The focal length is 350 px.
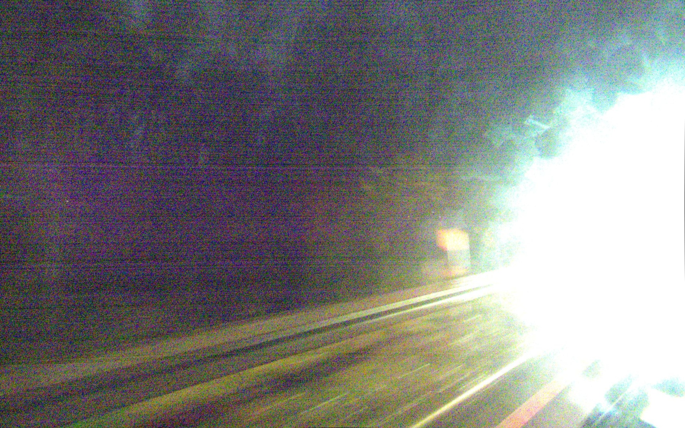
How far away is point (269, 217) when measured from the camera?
7.06m

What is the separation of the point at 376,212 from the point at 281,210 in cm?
297

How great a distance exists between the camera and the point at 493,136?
1831 inches

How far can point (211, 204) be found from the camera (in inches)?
244

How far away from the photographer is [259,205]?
719 centimetres

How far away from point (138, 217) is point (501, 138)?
48101mm

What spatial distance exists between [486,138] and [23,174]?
48.3 meters

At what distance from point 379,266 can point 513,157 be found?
9.67 metres

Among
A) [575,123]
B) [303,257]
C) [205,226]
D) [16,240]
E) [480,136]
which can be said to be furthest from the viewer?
[480,136]

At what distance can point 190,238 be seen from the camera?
19.5 feet

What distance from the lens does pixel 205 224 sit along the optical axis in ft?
20.6

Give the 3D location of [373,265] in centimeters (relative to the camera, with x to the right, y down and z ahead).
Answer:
(78, 120, 792)

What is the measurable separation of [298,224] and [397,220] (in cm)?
251

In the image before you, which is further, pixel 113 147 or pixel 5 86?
pixel 113 147

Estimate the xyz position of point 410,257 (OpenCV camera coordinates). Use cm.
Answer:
(175, 112, 860)

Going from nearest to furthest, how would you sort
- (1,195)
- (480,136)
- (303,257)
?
1. (1,195)
2. (303,257)
3. (480,136)

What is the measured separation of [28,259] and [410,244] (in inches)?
263

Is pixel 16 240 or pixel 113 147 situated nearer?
pixel 16 240

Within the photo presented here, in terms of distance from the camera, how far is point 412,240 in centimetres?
843

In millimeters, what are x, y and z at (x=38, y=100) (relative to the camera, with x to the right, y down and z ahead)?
(-5108, -1794, 6049)

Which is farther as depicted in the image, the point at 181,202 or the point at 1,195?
the point at 181,202

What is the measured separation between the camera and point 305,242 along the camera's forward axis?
733 centimetres

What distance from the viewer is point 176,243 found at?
5.10m
